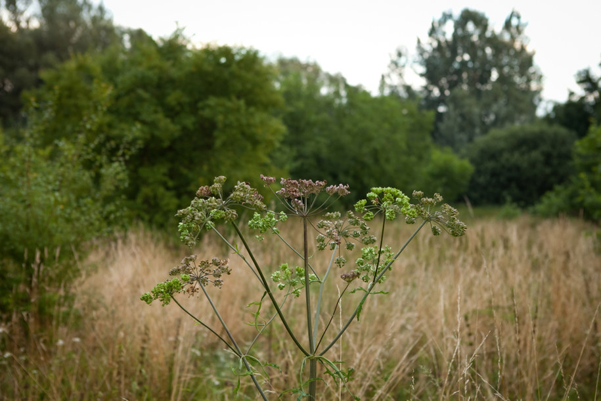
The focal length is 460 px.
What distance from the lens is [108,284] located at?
168 inches

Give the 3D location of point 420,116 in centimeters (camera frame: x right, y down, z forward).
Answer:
(431, -303, 1655)

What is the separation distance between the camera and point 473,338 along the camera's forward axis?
3.50 metres

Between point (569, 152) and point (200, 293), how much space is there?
66.5ft

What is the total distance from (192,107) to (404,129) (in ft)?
27.8

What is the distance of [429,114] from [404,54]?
709 inches

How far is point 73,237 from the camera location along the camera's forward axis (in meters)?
4.25

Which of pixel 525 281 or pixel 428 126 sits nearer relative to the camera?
pixel 525 281

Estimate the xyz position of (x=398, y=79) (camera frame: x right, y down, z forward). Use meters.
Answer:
(6.93, -8.53, 32.66)

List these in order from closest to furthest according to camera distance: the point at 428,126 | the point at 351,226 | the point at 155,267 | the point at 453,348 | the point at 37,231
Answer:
the point at 351,226
the point at 453,348
the point at 37,231
the point at 155,267
the point at 428,126

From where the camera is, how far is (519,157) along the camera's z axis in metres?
20.0

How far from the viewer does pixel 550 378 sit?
11.0 ft

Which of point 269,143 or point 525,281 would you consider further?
point 269,143

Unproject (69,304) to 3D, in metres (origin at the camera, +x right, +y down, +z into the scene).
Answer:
(-2.06, 0.93, 4.12)

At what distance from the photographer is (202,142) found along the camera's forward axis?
903 cm

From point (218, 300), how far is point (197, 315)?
770 millimetres

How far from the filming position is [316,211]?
1123 mm

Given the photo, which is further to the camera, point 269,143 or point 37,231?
point 269,143

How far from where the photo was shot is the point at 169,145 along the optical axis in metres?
9.01

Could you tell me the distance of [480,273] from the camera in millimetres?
4059

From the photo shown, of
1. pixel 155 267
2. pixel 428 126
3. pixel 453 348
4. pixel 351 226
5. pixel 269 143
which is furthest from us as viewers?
pixel 428 126

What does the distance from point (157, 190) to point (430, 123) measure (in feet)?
37.4

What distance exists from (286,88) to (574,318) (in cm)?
1236
